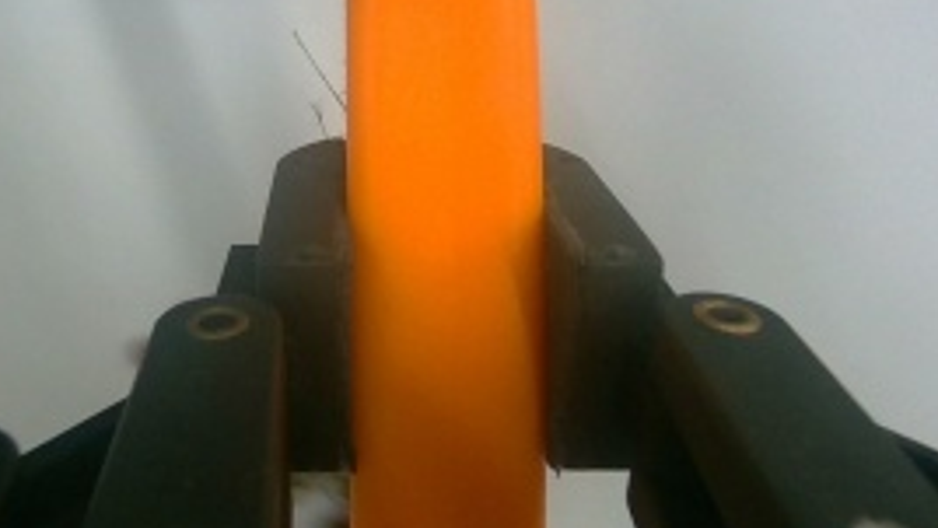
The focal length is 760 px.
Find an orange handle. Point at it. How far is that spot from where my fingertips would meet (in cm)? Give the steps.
Where the fingertips would meet: pixel (429, 257), depth: about 11.2 cm
Orange handle: pixel (446, 89), depth: about 7.0 cm
Forward = object depth - fingertip depth = 7.0 - 11.2 = -4.2 cm
Right of the fingertips: about -0.2 cm
Down from the fingertips: about -1.8 cm
Total distance = sqrt(forward^2 + right^2 + down^2) = sqrt((-4.2)^2 + (-0.2)^2 + (-1.8)^2) = 4.6 cm
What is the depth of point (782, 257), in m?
0.221
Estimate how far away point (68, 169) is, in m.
0.201
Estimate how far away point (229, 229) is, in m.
0.203
